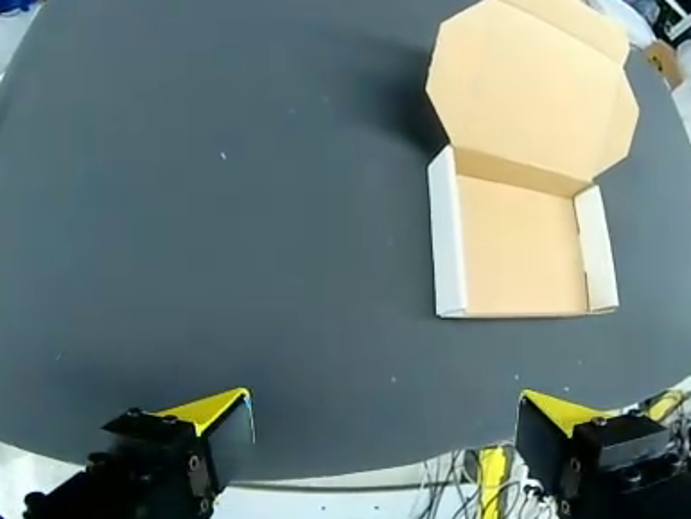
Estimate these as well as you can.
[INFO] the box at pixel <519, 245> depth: 13.5 inches
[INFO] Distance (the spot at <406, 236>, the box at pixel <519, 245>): 4.7 inches
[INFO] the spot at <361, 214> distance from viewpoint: 12.3 inches
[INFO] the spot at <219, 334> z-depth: 10.4 inches
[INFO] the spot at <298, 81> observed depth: 13.1 inches
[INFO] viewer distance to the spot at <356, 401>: 10.8 inches
